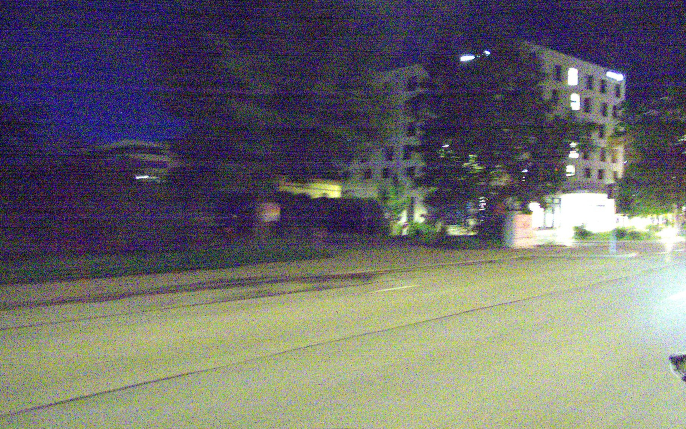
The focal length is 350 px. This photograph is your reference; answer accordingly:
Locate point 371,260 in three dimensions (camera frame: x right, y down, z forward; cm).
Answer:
(75, 123, 1035)

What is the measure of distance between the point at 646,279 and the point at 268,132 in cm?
1002

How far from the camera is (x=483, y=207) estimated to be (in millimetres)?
16812

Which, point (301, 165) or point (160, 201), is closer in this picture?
point (160, 201)

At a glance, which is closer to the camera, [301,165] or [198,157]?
[198,157]

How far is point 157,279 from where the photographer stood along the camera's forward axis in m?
7.16

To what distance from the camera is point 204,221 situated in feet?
31.4

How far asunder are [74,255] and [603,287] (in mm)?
11692

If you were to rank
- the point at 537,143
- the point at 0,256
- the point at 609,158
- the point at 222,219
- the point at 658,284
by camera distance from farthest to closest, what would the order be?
the point at 609,158 > the point at 222,219 > the point at 537,143 > the point at 658,284 > the point at 0,256

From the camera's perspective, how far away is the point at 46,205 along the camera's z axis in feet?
40.5

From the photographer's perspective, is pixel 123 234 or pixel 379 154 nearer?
pixel 123 234

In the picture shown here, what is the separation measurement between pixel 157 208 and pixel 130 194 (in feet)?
2.11

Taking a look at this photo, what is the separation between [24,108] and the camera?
17159mm

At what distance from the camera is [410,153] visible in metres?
45.9

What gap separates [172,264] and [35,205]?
7.73 metres

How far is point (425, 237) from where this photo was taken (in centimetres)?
1781

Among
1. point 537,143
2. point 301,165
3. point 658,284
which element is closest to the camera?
point 658,284

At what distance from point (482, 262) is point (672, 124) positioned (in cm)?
3200

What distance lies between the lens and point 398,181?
4264 cm

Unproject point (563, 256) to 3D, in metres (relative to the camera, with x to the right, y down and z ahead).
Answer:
(7.89, 1.38, 12.73)

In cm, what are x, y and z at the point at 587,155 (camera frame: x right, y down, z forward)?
(3125, -761, 4538)

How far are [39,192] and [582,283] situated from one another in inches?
650

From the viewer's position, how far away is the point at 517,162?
1971cm
